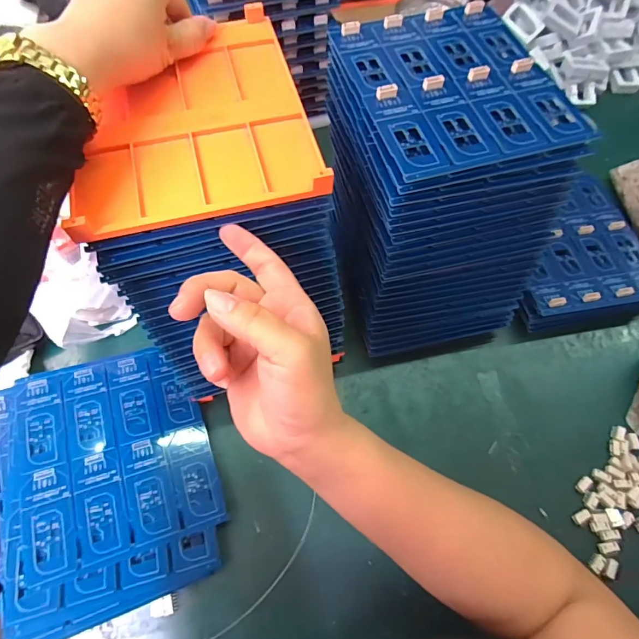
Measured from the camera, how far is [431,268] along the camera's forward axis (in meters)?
0.38

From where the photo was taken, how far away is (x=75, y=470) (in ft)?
1.23

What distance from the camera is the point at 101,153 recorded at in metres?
0.28

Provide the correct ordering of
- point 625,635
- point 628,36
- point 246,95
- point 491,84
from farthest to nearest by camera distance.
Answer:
point 628,36 > point 491,84 > point 246,95 > point 625,635

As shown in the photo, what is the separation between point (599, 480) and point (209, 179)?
454 millimetres

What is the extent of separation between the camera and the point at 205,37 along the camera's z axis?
321 mm

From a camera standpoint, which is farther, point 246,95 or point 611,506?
point 611,506

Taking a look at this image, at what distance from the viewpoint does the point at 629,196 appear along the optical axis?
570mm

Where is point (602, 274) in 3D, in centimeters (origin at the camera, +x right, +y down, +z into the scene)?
(33.1, -5.2, 49.4)

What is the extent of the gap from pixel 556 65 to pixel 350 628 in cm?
85.6

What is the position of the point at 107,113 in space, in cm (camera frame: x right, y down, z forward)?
(-15.2, -14.7, 29.5)

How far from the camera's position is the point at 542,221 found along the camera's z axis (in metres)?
0.37

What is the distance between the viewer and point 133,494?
14.75 inches

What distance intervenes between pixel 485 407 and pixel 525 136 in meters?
0.27

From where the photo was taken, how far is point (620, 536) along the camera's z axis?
1.278 feet

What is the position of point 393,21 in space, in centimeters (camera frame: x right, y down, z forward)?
(6.7, -27.2, 38.1)

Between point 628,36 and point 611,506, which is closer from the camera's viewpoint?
point 611,506

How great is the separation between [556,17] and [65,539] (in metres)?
0.99

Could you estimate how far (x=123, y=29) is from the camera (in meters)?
0.26

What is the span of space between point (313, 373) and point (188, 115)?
213mm

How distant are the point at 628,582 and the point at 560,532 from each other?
0.06 metres

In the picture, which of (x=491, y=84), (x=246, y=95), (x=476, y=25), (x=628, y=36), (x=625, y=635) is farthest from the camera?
(x=628, y=36)

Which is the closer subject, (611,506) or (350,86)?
(350,86)
